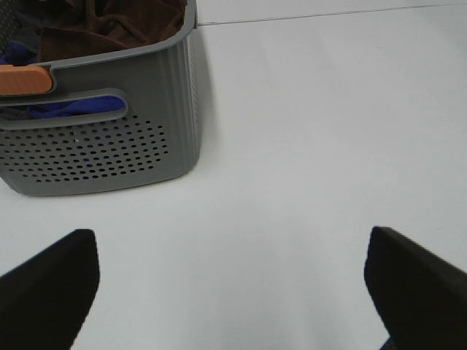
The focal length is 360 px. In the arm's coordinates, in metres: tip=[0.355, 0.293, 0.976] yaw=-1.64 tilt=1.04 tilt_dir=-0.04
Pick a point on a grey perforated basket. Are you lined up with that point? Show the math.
Grey perforated basket: pixel (110, 153)
Where the gripper would land if lowered vertically: below the image
Gap right in the image: about -0.132 m
Gap up in the image: about 0.191 m
Image right, in the arm's axes = (cos(yaw), sin(yaw)) = (cos(-1.64), sin(-1.64)) = (-0.069, -0.998)
Image up, in the arm's axes = (-sin(yaw), cos(yaw)) = (0.998, -0.069)
Move = gap right * image right + gap up * image up = -0.132 * (-0.069, -0.998) + 0.191 * (0.998, -0.069) = (0.200, 0.119) m
Target = tip + move = (0.355, 0.293) + (0.200, 0.119) = (0.555, 0.412) m
Distance to move = sqrt(0.200^2 + 0.119^2) = 0.233 m
Lined up (within 0.02 m)? 0.233 >= 0.02, so no
